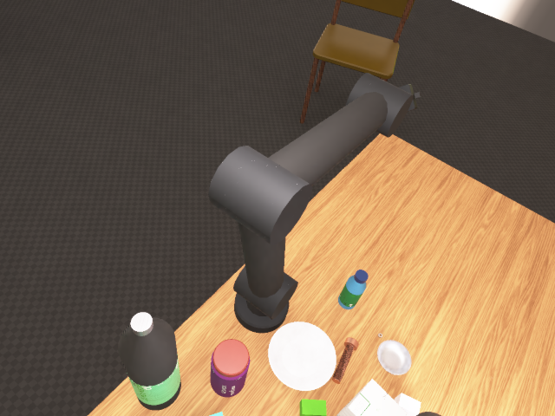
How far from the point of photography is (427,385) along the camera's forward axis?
89.8 cm

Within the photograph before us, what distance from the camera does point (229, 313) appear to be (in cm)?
94.2

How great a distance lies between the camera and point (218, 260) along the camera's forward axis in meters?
1.743

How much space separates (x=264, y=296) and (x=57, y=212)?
1.361m

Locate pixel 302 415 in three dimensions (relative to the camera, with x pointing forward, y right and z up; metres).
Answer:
(0.805, 0.050, -0.418)

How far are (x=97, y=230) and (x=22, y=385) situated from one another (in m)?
0.649

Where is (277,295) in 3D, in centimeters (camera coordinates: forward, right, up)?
(82.5, -0.1, -18.0)

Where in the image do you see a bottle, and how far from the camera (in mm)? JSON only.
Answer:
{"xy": [353, 289], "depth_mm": 925}

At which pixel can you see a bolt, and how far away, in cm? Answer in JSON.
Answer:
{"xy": [345, 359], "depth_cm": 88.6}

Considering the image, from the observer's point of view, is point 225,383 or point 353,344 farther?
point 353,344

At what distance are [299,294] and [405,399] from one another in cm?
32.6

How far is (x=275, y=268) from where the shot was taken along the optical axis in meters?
0.704

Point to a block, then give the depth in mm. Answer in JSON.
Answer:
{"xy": [408, 405], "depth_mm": 825}

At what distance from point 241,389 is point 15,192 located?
1.561 metres

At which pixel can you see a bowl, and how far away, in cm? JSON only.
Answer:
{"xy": [394, 357], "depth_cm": 92.5}

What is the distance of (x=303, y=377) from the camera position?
0.866 m

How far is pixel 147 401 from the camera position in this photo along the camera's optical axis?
29.28 inches

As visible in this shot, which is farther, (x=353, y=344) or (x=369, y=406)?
(x=353, y=344)

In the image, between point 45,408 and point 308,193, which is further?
point 45,408

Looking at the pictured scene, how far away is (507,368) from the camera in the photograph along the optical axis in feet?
3.118

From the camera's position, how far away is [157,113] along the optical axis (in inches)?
91.42
